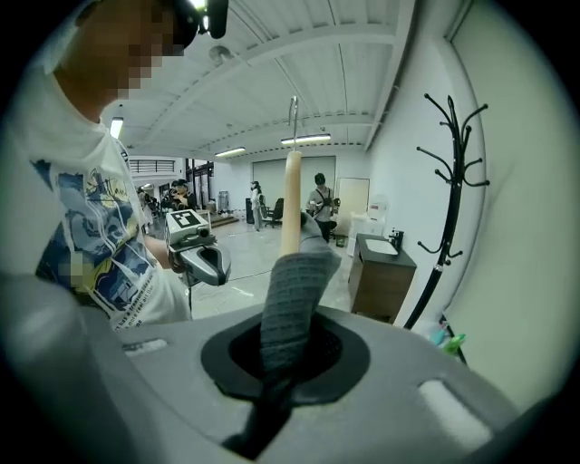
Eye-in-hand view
Question: is the spot at (214, 273) closer than 40 centimeters to the camera
A: No B: Yes
Answer: B

Question: Find the distance between the spot at (252, 164) and the camera.
A: 1571 centimeters B: 876 centimeters C: 2818 centimeters D: 488 centimeters
Answer: D

Question: The spot at (214, 273) is how far from the spot at (400, 130)?
A: 60 centimeters B: 229 centimeters C: 117 centimeters D: 31 centimeters
Answer: B

